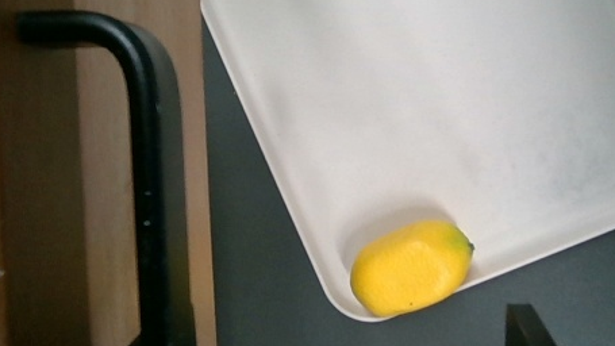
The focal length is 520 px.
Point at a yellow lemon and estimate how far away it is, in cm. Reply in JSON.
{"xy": [411, 268], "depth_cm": 32.6}
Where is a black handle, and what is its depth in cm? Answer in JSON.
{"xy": [143, 200], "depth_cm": 10.8}
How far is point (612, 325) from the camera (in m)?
0.36
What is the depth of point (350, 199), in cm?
37.1
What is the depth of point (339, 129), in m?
0.37
